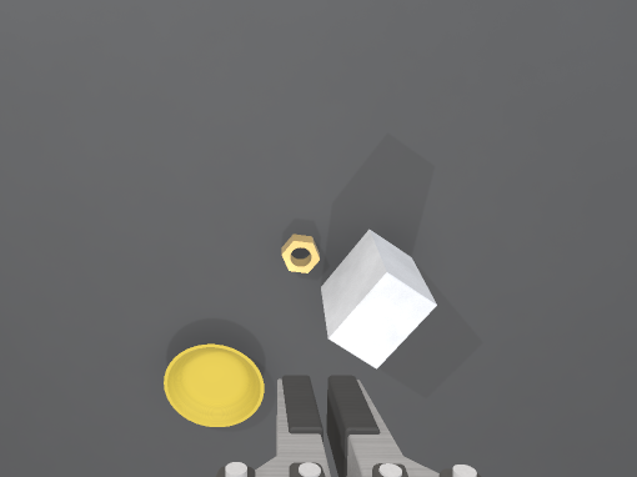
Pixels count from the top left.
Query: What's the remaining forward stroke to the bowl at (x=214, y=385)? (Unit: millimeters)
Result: About 292 millimeters
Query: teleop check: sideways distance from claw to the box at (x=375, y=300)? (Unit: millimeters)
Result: Right 61 millimeters
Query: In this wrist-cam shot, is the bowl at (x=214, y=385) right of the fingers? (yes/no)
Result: No
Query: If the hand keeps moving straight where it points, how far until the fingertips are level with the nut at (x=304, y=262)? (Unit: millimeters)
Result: About 258 millimeters
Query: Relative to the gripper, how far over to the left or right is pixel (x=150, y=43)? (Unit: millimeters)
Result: Left 90 millimeters
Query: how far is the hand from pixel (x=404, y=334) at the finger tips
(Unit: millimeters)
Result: About 215 millimeters
